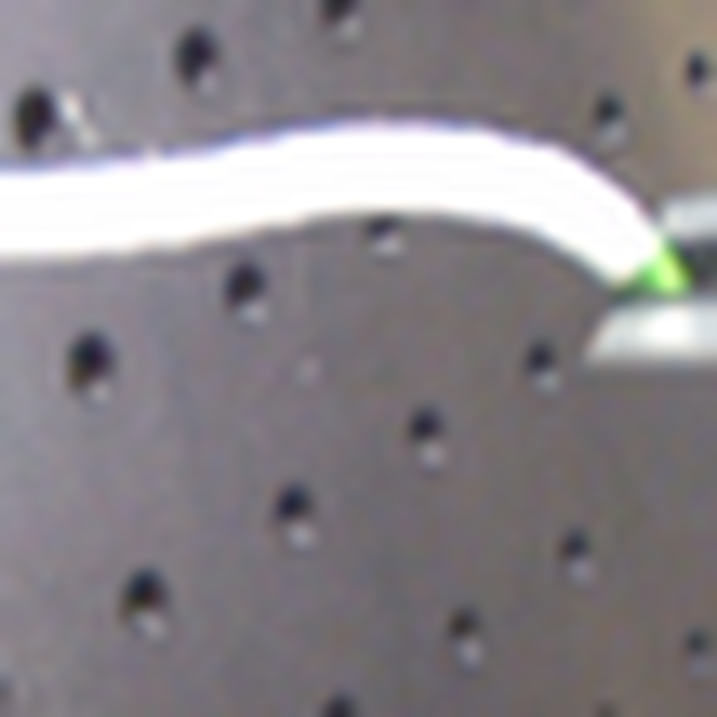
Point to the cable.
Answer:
(298,192)

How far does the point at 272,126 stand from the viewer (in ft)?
0.65

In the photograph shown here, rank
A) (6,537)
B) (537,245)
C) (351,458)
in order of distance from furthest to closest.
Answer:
(537,245), (351,458), (6,537)

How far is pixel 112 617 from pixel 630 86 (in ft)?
0.38

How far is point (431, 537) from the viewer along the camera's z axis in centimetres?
21.4

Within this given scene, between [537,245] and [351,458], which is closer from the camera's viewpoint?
[351,458]

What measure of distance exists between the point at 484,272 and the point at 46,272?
0.07 m

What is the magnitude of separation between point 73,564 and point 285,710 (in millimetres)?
38

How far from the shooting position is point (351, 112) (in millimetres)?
205

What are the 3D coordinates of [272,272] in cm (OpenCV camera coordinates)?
(-1.2, -0.9, 19.7)

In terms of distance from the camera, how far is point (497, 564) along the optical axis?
222 millimetres

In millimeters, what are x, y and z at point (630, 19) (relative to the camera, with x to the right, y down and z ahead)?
(48, -45, 239)

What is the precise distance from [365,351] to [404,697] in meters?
0.04

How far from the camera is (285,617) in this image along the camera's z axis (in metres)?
0.20

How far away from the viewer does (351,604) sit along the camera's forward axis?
205mm

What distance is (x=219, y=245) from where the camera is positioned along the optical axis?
192 mm

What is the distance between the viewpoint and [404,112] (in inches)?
8.28

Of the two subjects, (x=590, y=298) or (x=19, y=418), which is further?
(x=590, y=298)
